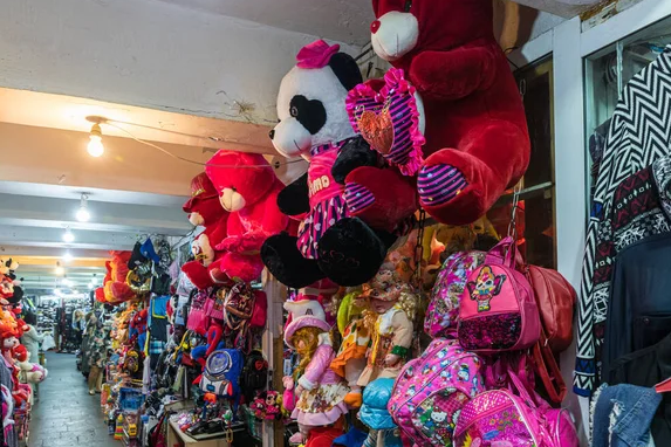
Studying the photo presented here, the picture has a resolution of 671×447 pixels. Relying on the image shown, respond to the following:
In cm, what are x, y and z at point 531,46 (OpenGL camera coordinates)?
(57, 52, -167)

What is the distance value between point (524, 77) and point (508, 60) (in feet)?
0.24

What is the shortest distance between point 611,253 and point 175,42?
178 cm

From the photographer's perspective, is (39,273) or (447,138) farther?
(39,273)

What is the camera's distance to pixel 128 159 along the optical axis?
12.5ft

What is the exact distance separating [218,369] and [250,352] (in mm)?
227

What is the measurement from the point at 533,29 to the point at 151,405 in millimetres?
4993

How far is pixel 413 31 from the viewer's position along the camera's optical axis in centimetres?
152

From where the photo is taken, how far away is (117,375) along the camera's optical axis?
7.05 meters

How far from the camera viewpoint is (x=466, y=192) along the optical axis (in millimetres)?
1251

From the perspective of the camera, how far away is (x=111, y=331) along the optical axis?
29.7ft

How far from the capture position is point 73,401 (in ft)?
31.3

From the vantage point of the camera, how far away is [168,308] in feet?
18.9

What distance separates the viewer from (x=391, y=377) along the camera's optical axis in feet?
5.68

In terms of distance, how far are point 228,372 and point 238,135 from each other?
1548mm

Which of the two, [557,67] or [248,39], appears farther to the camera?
[248,39]

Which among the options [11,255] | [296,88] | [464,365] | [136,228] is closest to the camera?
[464,365]

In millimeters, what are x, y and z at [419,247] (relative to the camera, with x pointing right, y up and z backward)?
(279, -79, -1886)

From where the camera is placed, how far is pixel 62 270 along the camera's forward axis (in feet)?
38.9

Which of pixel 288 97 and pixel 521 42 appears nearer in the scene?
pixel 521 42

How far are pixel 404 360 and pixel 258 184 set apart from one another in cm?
145

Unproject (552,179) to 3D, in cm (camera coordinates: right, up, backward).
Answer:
(59, 12, -157)

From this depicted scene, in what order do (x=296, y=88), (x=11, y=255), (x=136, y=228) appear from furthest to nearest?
(x=11, y=255)
(x=136, y=228)
(x=296, y=88)
